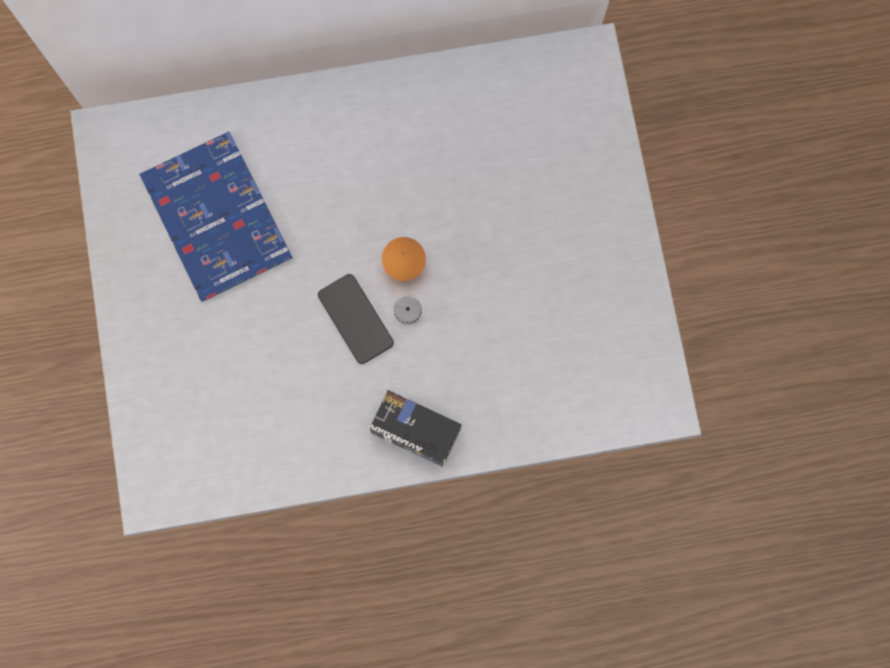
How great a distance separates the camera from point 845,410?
3.07 metres

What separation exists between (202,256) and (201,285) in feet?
0.16

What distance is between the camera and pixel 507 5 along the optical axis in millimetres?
2262

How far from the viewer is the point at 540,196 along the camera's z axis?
219.6 centimetres

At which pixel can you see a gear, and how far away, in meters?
(407,314), 2.134 meters

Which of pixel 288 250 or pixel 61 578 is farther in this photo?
pixel 61 578

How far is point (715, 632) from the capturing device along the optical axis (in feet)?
9.75

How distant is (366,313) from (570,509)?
1.07 metres

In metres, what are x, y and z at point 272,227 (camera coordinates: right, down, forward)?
(-0.291, -0.178, 2.171)

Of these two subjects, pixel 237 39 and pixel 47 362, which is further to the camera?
pixel 47 362

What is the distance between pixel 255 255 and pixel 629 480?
124.6cm

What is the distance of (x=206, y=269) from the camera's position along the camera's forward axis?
2156 mm

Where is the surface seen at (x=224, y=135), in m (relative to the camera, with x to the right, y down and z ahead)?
(-0.375, -0.337, 2.201)

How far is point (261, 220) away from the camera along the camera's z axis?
217.3 cm

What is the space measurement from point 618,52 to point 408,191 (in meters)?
0.44

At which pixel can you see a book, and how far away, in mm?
(215, 216), 2174 mm

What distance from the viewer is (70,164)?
3.17 meters

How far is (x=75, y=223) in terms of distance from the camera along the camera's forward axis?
314.4cm
